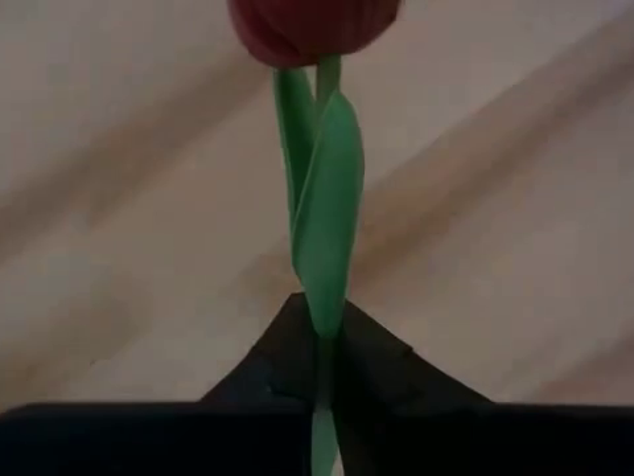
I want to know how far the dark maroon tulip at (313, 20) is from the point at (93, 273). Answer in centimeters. 11.3
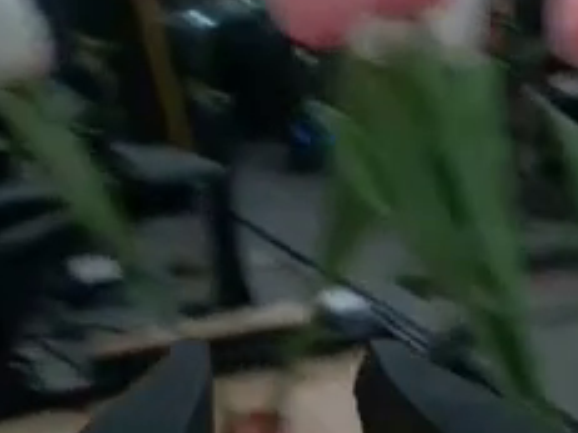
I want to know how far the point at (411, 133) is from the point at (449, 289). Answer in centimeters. 5.1
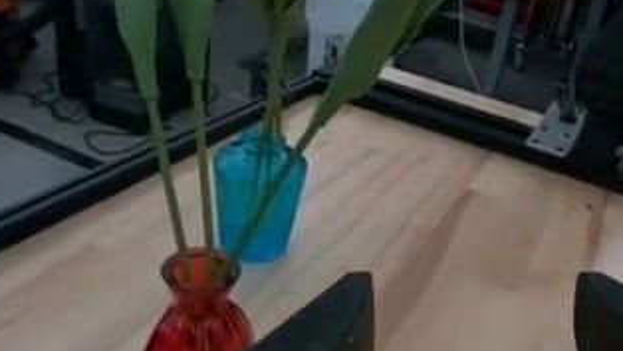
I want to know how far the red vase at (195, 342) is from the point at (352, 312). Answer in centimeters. 26.3
